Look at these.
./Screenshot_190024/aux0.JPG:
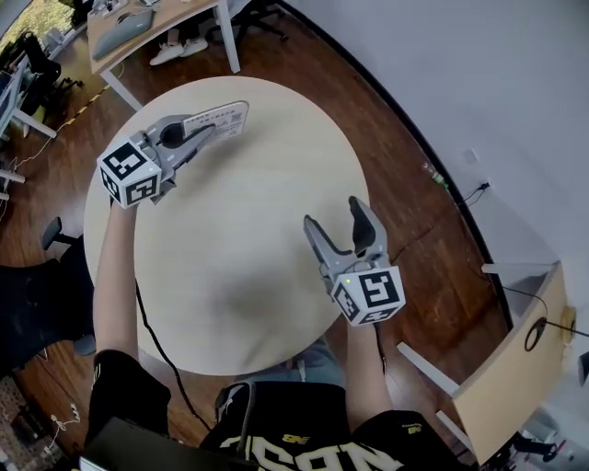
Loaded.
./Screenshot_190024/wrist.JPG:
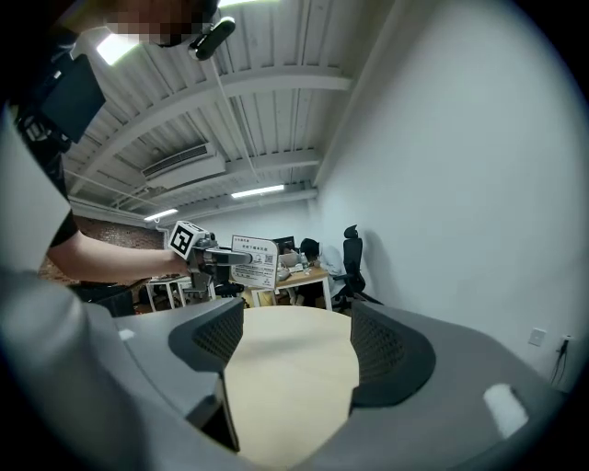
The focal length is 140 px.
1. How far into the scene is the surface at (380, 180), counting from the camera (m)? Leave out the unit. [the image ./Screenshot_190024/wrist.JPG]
1.25
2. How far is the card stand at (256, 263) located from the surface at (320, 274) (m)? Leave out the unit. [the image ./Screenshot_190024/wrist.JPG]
1.08
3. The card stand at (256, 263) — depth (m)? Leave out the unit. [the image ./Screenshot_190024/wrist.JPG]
0.31
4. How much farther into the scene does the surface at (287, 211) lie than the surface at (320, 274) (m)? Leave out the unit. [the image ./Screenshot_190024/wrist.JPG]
2.94
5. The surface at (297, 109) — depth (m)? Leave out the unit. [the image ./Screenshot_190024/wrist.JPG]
1.55
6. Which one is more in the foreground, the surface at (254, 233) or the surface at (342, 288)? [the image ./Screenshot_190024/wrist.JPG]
surface at (342, 288)
